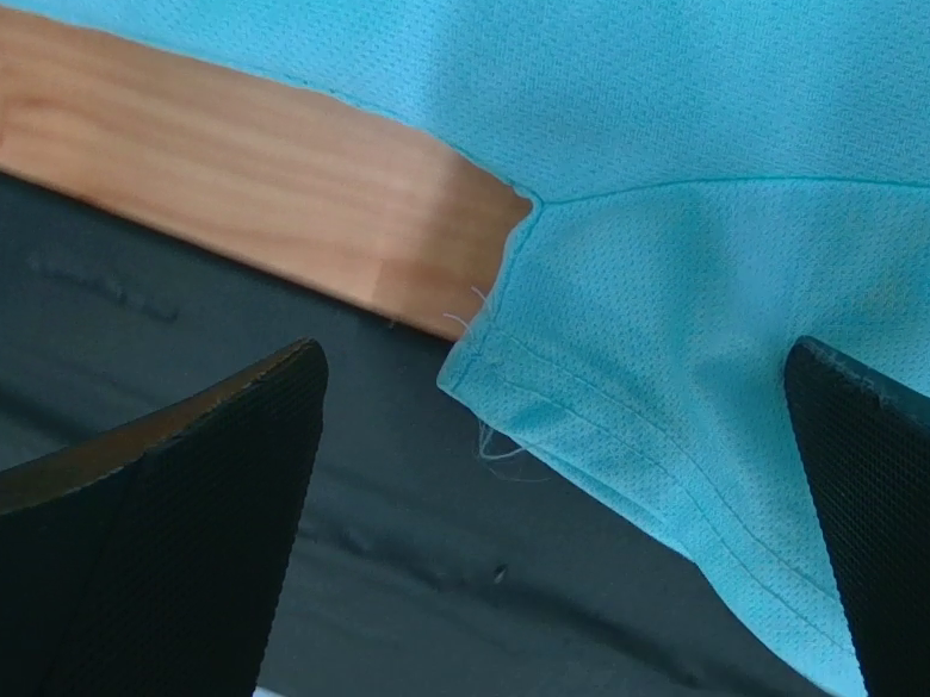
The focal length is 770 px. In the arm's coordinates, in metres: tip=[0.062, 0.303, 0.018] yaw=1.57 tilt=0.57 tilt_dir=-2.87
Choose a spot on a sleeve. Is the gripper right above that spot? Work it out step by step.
Sleeve: at (711, 333)
Spot straight below the gripper: (563, 350)
Offset right in the picture ≈ 0.028 m
Offset up in the picture ≈ 0.005 m
Picture right, in the arm's axes = (cos(yaw), sin(yaw)) = (cos(1.57), sin(1.57)) = (0.001, 1.000)
Picture up, in the arm's axes = (-sin(yaw), cos(yaw)) = (-1.000, 0.001)
Move = offset right × picture right + offset up × picture up = 0.028 × (0.001, 1.000) + 0.005 × (-1.000, 0.001) = (-0.005, 0.028) m
New position = tip + move = (0.062, 0.303) + (-0.005, 0.028) = (0.057, 0.331) m
Distance to move = √((-0.005)² + 0.028²) = 0.028 m
Lined up (within 0.02 m)? 0.028 ≥ 0.02, so no
